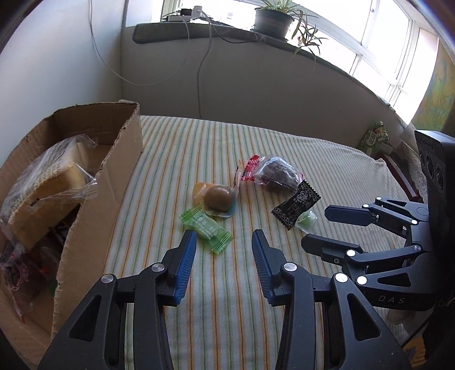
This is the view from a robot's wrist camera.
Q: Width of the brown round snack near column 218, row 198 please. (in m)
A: 0.026 m
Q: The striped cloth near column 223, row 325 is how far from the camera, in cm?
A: 10.0 cm from the camera.
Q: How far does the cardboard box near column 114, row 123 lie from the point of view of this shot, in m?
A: Around 0.177 m.
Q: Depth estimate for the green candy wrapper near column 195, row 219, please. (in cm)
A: Somewhere near 15.2 cm.
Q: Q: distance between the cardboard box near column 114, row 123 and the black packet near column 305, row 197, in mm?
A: Around 242 mm, point to point.
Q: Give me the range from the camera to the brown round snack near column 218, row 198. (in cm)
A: It's roughly 16.4 cm from the lens.
